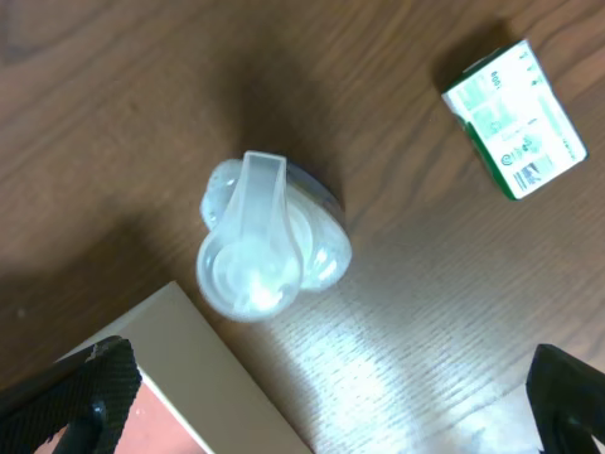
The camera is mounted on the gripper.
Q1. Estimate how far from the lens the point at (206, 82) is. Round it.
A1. 28 centimeters.

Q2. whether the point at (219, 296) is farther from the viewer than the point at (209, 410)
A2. No.

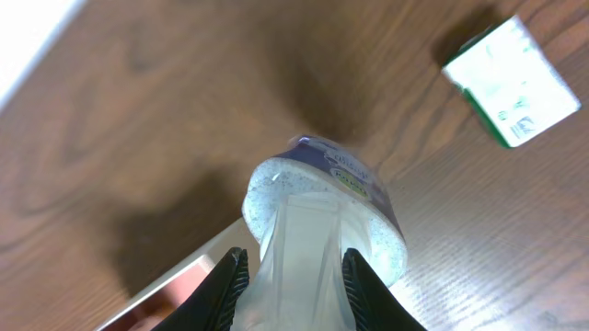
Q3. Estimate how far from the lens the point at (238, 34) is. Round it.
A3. 28 centimeters.

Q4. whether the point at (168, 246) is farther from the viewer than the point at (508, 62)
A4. Yes.

